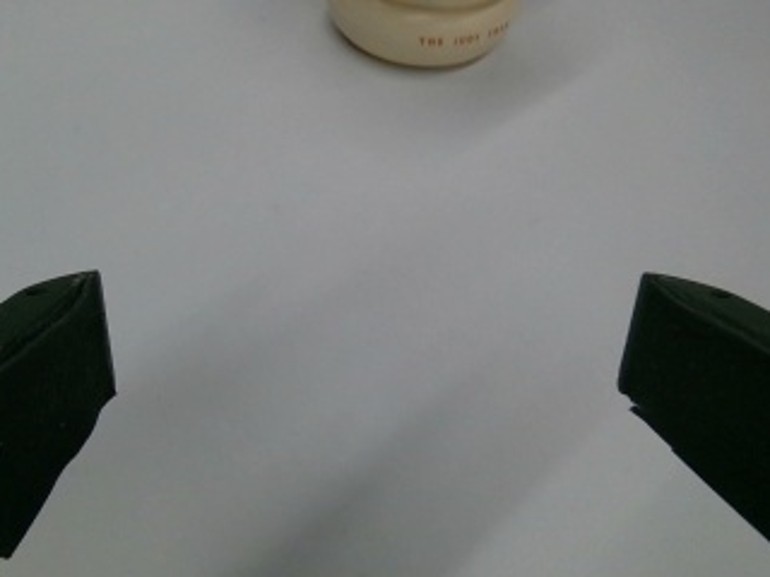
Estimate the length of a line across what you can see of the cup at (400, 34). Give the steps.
True size ≈ 8.4 cm
Edges: (342, 34), (504, 34)
Apparent size = 504 - 342 = 162 px
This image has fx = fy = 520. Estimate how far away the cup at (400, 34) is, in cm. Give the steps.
Distance = focal length × true size / apparent size = 520 × 8.4 / 162 = 27.0 cm
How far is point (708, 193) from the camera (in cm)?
23.6
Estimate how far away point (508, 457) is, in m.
0.169
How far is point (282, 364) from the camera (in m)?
0.183
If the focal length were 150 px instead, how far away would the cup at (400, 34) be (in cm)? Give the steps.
Distance = focal length × true size / apparent size = 150 × 8.4 / 162 = 7.8 cm
